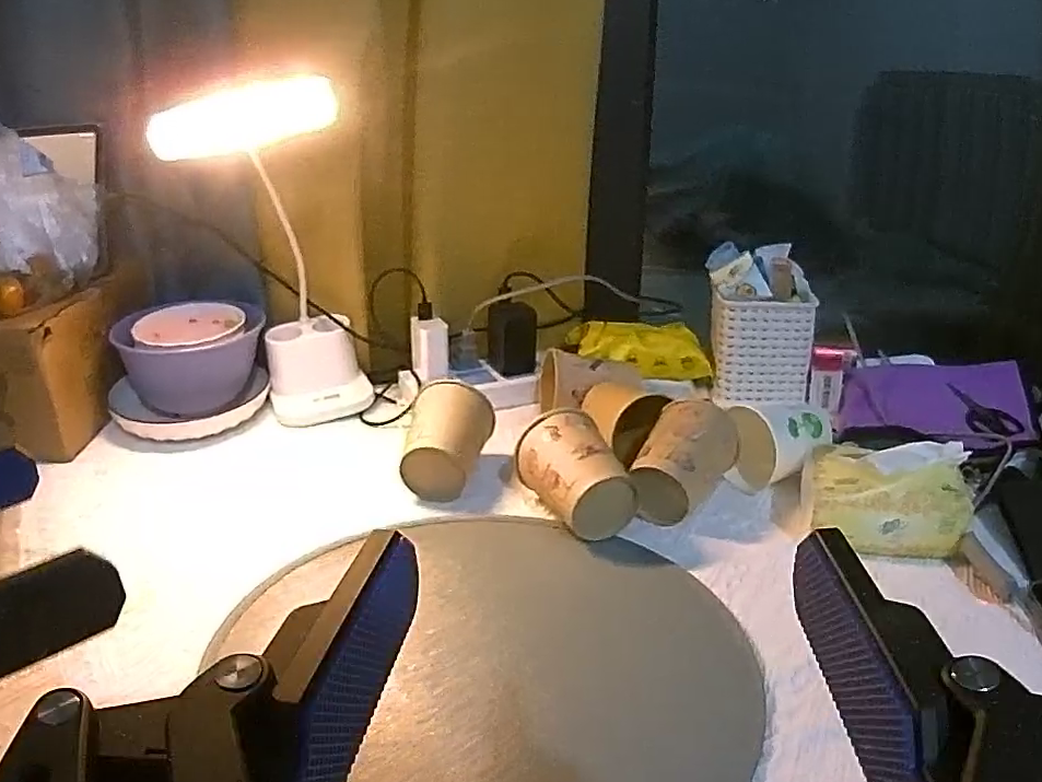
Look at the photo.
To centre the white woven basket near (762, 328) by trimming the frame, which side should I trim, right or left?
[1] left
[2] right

1

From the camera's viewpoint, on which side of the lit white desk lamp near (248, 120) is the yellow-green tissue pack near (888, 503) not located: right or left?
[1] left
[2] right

1

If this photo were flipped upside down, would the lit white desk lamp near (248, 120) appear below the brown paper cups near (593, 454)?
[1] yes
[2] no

1

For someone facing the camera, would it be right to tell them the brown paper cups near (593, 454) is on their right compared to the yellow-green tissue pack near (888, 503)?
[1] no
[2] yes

2

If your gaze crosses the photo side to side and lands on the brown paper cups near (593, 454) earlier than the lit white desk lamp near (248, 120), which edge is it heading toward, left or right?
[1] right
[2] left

2

